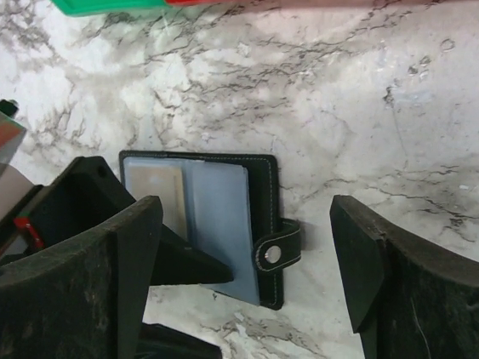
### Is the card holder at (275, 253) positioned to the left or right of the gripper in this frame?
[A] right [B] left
[A]

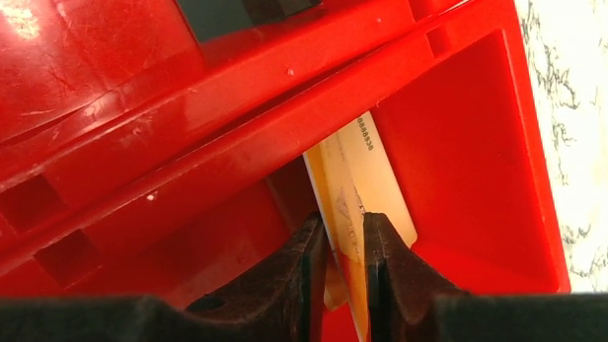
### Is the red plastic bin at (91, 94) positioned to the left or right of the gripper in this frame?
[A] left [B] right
[A]

